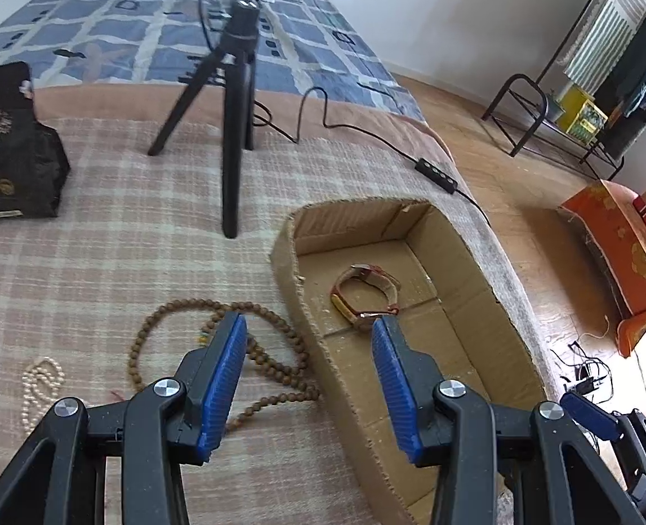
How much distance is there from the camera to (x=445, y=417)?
0.073 m

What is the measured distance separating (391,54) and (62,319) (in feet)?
5.932

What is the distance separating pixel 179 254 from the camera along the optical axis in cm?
27.7

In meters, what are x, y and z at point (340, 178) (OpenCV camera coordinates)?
(0.021, -0.100, 0.406)

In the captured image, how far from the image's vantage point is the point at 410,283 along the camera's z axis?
0.341 meters

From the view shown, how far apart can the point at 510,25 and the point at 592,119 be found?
76.6 centimetres

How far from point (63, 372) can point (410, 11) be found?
5.978 ft

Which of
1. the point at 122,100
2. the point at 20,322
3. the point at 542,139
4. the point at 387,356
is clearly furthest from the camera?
the point at 542,139

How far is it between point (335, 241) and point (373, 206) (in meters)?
0.048

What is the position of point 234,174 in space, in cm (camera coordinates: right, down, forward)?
(-7.6, -7.6, 28.6)

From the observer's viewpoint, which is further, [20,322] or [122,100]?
[122,100]

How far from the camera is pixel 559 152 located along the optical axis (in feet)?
6.747

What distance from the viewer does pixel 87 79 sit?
1.200ft

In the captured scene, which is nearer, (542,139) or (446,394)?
(446,394)

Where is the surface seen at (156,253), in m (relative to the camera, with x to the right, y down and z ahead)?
(-0.140, -0.006, 0.269)

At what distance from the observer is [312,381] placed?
0.258 metres

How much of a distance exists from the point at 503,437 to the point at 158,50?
66.9cm

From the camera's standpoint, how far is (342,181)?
404 millimetres

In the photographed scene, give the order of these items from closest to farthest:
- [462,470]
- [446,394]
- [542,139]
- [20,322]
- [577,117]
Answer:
[462,470] < [446,394] < [20,322] < [577,117] < [542,139]

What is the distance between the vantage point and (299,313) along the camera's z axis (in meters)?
0.236

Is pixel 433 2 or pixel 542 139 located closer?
pixel 433 2

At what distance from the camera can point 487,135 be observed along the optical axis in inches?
62.76

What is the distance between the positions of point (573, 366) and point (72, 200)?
4.182ft
